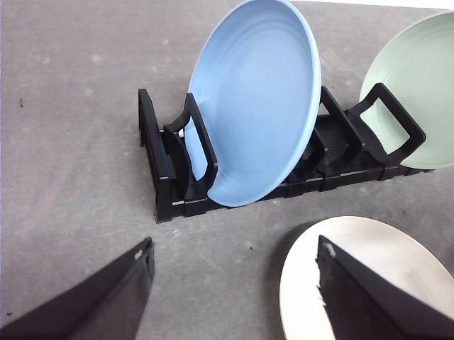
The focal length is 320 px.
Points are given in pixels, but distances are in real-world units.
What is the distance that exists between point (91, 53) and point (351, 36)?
510 mm

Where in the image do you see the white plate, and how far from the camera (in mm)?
(386, 254), 367 mm

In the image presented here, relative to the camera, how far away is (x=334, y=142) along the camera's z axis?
434mm

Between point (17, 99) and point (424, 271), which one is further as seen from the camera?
point (17, 99)

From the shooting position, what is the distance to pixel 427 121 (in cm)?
43.2

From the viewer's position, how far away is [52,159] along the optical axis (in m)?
0.360

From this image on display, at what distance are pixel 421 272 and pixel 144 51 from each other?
48.8 centimetres

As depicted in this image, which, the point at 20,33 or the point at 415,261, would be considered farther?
the point at 20,33

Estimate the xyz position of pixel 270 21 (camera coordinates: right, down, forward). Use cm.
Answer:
(3.3, -14.4, 31.5)

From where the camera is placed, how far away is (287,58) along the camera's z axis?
0.972 feet

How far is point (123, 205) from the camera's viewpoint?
1.131ft

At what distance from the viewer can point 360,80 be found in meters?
0.587

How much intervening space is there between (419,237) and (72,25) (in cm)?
59.2

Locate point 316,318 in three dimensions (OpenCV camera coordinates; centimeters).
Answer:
(7.7, 14.3, 31.0)

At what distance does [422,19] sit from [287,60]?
258 millimetres

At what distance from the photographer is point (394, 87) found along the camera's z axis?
46.5cm

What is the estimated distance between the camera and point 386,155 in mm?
439

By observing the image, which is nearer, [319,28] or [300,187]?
[300,187]

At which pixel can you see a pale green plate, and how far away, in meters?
[418,85], 0.444 meters

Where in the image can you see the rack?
(312, 186)
